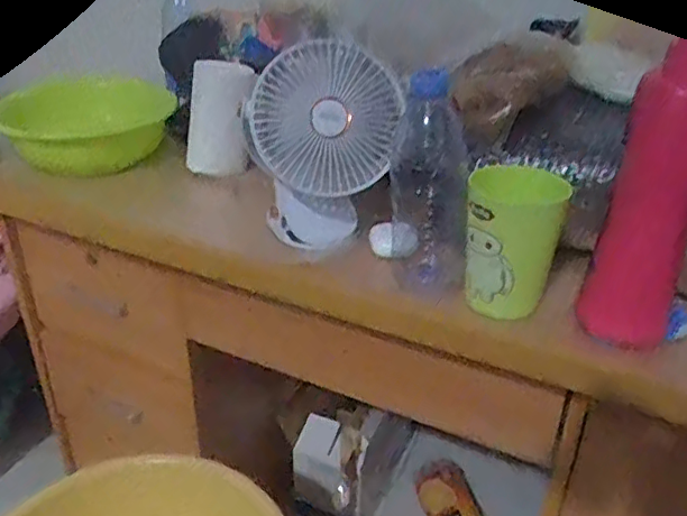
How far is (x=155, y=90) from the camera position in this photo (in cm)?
90.1

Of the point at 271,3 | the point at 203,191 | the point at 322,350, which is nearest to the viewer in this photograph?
the point at 322,350

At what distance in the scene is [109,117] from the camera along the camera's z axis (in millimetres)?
879

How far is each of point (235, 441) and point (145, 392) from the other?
307 mm

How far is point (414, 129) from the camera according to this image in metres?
0.574

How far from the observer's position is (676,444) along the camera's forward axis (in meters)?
0.566

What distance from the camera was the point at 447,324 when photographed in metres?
0.619

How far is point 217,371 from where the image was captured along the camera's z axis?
1185 millimetres

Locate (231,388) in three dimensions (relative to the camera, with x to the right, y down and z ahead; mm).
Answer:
(-200, 234, 1174)

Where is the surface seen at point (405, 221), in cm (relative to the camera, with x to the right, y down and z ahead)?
(5.9, -3.4, 61.6)

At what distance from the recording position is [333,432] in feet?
3.840

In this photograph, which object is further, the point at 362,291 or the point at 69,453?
the point at 69,453

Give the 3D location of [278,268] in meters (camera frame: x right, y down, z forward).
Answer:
(-0.071, 0.012, 0.721)

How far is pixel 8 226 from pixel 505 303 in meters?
0.708

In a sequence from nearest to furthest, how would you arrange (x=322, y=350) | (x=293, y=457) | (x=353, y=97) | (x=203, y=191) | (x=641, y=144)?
(x=641, y=144), (x=353, y=97), (x=322, y=350), (x=203, y=191), (x=293, y=457)

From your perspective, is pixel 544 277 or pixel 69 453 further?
pixel 69 453

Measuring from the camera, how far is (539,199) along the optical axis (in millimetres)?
519

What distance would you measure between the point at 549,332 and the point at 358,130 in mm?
251

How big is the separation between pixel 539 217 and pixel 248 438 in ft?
2.742

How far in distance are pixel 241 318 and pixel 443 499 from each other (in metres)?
0.731

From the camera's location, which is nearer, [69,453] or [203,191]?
[203,191]

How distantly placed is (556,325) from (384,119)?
0.790ft

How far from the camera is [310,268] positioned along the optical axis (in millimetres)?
697
